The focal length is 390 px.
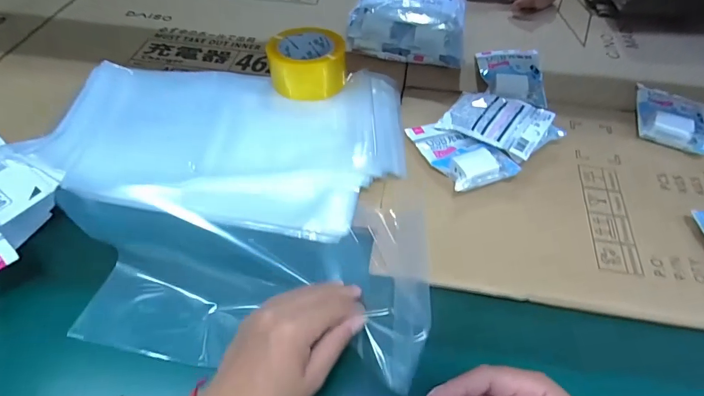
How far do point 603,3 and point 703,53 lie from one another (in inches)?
7.30

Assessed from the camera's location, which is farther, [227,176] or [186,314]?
[227,176]

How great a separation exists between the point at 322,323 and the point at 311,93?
0.366 m

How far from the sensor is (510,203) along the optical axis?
44.9 centimetres

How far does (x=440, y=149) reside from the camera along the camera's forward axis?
0.502 meters

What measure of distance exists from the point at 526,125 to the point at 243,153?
358 millimetres

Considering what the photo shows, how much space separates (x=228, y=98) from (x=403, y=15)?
0.287 meters

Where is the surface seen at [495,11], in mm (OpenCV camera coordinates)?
(264, -342, 699)

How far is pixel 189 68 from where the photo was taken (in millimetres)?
621

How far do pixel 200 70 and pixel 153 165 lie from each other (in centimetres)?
21.4

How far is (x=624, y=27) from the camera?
0.676 metres

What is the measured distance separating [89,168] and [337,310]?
0.351 m

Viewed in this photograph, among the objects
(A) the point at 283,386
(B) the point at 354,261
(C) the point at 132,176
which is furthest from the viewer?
(C) the point at 132,176

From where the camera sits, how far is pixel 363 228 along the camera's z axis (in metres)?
0.436

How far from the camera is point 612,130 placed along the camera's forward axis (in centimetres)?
52.2

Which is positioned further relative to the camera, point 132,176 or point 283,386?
point 132,176

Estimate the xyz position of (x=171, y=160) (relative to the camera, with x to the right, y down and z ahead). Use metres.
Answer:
(-0.210, -0.044, 0.475)

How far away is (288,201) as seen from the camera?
46.1 cm

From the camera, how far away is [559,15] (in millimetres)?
695

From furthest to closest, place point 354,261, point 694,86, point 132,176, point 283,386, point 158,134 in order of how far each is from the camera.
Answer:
point 694,86
point 158,134
point 132,176
point 354,261
point 283,386

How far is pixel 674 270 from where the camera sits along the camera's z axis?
15.63 inches

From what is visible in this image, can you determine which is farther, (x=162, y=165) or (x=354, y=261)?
(x=162, y=165)

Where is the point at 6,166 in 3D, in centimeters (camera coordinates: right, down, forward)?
(-39.1, -3.6, 47.4)
